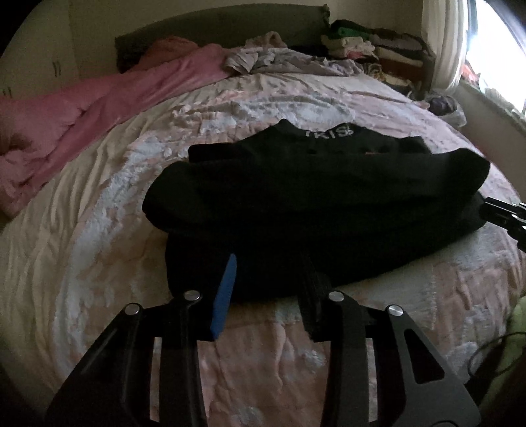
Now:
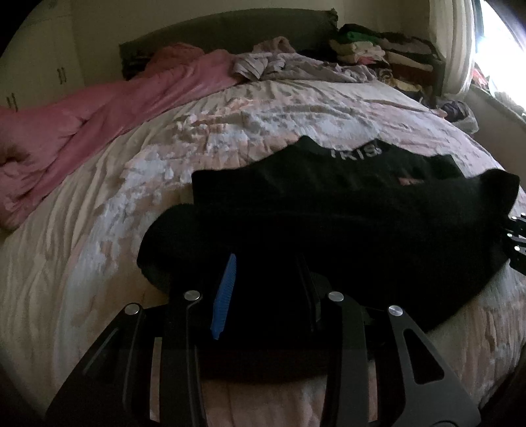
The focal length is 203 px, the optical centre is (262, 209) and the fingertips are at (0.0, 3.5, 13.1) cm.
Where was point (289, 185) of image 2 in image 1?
[267, 155]
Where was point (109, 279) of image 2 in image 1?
[114, 236]
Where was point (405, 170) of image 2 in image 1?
[373, 147]
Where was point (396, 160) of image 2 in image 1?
[366, 139]
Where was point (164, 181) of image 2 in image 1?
[164, 157]
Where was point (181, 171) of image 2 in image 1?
[179, 150]
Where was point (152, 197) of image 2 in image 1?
[154, 170]
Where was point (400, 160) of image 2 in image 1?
[370, 140]
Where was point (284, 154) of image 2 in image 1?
[265, 134]
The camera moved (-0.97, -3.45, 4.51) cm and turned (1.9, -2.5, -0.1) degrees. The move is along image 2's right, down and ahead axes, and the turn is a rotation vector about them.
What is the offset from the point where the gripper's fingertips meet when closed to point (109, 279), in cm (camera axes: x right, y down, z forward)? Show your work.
In image 1: (114, 236)
Lens distortion: too large to triangulate
Depth by eye ≈ 15.9 cm
Right of the camera ≈ -16.1 cm
Down from the camera ≈ 7.3 cm
From the fingertips = (right, down, depth) − fingertips = (-16.1, 7.3, 15.9) − (0.0, 3.5, 13.1) = (-16.1, 3.8, 2.8) cm
Would closing now pinch that exact spot? no
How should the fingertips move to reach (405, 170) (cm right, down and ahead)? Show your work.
In image 1: (373, 147)
Lens distortion: too large to triangulate
Depth by eye ≈ 22.1 cm
Right of the camera ≈ 19.4 cm
Down from the camera ≈ -5.2 cm
From the fingertips = (right, down, depth) − fingertips = (19.4, -5.2, 22.1) − (0.0, 3.5, 13.1) = (19.4, -8.7, 9.0) cm
Would closing now pinch that exact spot? no
